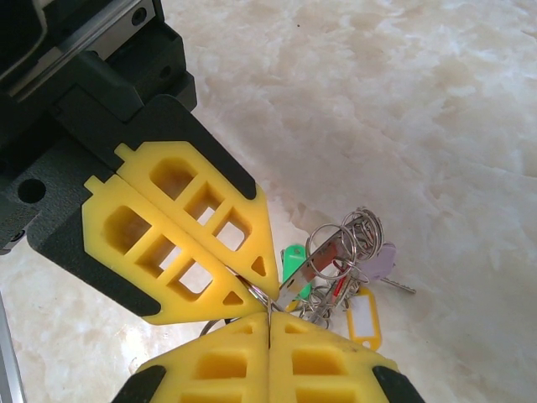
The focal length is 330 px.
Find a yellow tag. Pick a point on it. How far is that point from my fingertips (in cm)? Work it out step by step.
Where the fingertips would meet: pixel (270, 329), depth: about 9.3 cm
Yellow tag: pixel (362, 315), depth: about 24.9 cm
Forward = object depth - fingertip depth = 24.9 - 9.3 = 15.6 cm
Right of the fingertips: about 7.1 cm
Down from the fingertips: about 4.8 cm
Distance = sqrt(forward^2 + right^2 + down^2) = sqrt(15.6^2 + 7.1^2 + 4.8^2) = 17.8 cm
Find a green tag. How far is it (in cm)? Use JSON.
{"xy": [294, 255], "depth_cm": 26.5}
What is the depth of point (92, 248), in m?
0.085
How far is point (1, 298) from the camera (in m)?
0.318
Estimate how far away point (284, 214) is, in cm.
30.2
